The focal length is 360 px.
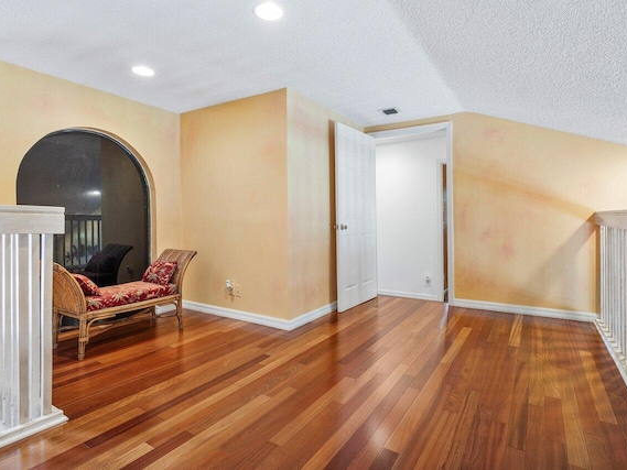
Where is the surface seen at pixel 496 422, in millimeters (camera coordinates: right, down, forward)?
(939, 961, 1858)

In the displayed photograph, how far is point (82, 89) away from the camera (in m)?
3.48

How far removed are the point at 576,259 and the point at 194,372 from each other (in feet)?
12.5

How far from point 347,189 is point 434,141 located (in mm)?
1584

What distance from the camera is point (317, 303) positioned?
3990 millimetres

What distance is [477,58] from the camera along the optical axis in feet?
8.34

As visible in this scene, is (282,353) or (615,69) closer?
(615,69)

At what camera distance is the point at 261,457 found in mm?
1603

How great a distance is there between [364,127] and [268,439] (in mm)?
4076

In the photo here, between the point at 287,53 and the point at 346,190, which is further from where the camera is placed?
the point at 346,190

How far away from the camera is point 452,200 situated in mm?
4302

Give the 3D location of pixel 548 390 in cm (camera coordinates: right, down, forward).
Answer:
(143, 94, 220)

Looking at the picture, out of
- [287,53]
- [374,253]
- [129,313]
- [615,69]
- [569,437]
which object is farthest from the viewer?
[374,253]

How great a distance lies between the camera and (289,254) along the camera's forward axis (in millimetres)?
3539

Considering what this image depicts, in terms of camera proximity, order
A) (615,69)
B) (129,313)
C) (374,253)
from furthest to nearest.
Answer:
(374,253) > (129,313) > (615,69)

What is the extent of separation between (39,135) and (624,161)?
547 cm

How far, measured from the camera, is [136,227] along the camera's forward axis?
4144 mm

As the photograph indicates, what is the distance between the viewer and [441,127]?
4.34m

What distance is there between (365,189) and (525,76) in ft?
7.24

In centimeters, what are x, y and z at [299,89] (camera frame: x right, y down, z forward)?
(-14, -143, 356)

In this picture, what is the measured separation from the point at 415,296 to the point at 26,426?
425 centimetres

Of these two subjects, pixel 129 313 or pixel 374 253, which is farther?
pixel 374 253

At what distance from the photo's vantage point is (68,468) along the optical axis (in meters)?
1.54
